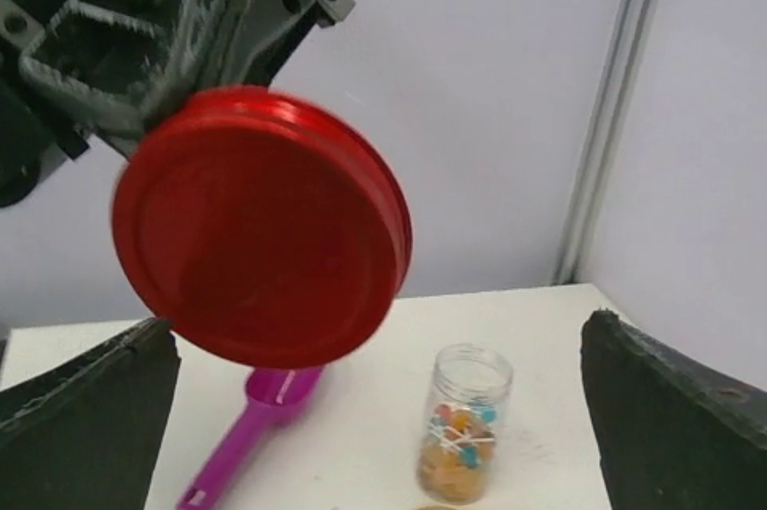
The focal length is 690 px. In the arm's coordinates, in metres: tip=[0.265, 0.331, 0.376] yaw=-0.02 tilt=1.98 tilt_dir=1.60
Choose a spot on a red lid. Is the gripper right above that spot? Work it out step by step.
Red lid: at (257, 215)
Going straight down, the gripper lands at: (378, 332)
Offset right in the picture ≈ -0.027 m
Offset up in the picture ≈ 0.001 m
Picture right, in the arm's axes = (cos(yaw), sin(yaw)) = (cos(-0.02), sin(-0.02)) = (1.000, -0.020)
Picture up, in the arm's axes = (-sin(yaw), cos(yaw)) = (0.020, 1.000)
Move = offset right × picture right + offset up × picture up = -0.027 × (1.000, -0.020) + 0.001 × (0.020, 1.000) = (-0.027, 0.002) m
Goal = tip + move = (0.265, 0.331) + (-0.027, 0.002) = (0.238, 0.333) m
Distance to move = √((-0.027)² + 0.002²) = 0.027 m
Lined up (within 0.02 m)? 0.027 ≥ 0.02, so no
